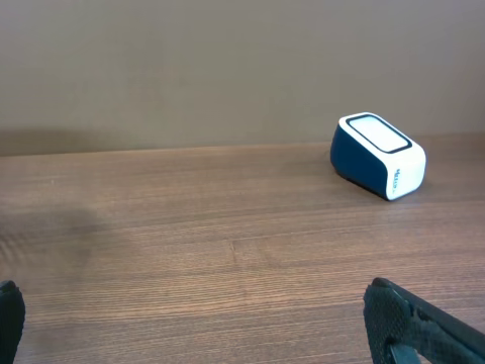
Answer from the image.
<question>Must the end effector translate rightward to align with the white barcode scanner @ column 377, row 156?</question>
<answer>yes</answer>
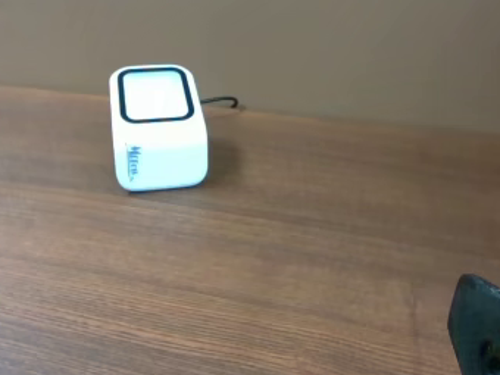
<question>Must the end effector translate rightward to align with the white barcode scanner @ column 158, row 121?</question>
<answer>no</answer>
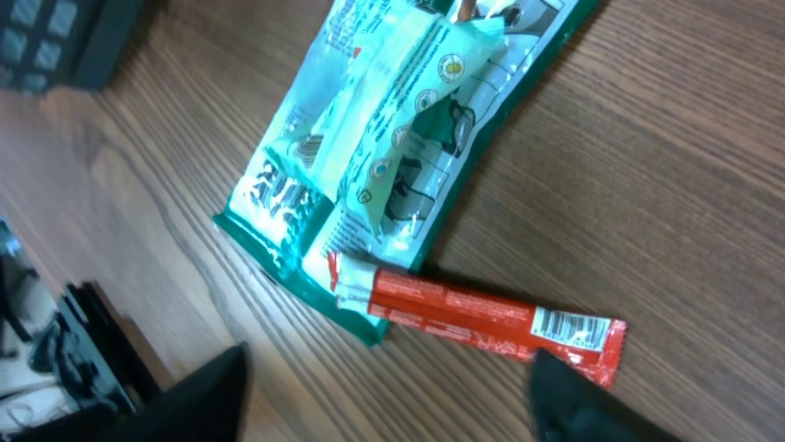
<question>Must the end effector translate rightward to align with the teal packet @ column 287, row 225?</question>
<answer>no</answer>
